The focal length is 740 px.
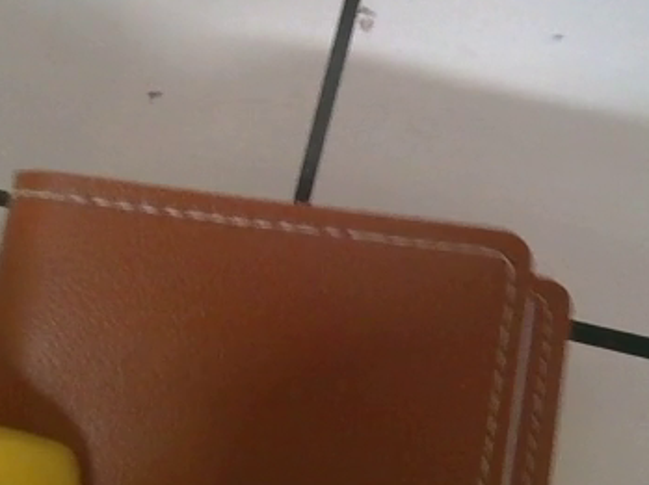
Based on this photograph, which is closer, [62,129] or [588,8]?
[588,8]

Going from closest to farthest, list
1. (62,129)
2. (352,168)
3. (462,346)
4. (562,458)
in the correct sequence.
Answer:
(462,346) < (562,458) < (352,168) < (62,129)

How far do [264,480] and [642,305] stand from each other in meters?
0.083

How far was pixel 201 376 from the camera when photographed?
0.302 feet

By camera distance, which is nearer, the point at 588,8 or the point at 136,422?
the point at 136,422

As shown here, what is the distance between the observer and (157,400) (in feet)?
0.305

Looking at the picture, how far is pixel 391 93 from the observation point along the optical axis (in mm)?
157

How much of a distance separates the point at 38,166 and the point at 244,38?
59mm

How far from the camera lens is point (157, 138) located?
0.171 metres

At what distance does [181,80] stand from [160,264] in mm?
88

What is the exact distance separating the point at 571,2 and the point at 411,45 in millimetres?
33

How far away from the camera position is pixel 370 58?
160mm

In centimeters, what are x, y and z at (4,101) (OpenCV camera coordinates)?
(-7.9, -3.5, 18.4)

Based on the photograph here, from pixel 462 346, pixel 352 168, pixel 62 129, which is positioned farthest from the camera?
pixel 62 129

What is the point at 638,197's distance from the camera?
5.54 inches

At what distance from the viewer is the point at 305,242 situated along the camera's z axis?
88mm

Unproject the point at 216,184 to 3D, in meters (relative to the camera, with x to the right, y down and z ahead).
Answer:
(-0.024, -0.013, 0.165)

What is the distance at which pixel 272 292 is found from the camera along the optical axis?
0.291 ft

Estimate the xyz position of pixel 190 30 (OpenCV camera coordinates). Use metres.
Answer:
(-0.031, -0.049, 0.173)

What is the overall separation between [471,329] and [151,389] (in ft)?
0.135

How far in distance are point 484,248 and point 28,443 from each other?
0.201ft

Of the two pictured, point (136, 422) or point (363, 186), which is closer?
point (136, 422)

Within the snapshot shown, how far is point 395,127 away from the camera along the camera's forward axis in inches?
6.14
